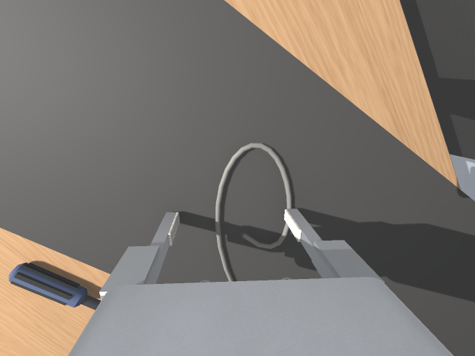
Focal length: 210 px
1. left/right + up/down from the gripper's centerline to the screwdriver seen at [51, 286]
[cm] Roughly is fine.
16 centimetres left and 6 centimetres down.
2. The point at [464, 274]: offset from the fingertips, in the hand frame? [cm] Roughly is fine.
24 centimetres right, 7 centimetres down and 1 centimetre forward.
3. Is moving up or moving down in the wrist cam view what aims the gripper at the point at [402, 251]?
Down.
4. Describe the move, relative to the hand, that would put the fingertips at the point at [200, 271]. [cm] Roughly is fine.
3 centimetres left, 6 centimetres down and 1 centimetre forward.
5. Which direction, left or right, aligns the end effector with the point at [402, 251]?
Right.
